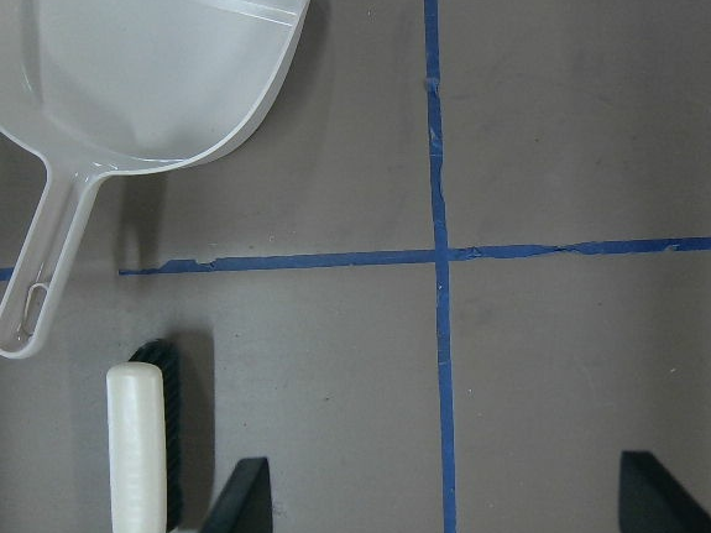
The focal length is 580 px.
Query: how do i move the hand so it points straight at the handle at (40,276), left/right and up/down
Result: Left 24 centimeters and up 2 centimeters.
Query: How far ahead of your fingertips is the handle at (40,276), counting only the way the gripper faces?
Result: Around 21 centimeters.
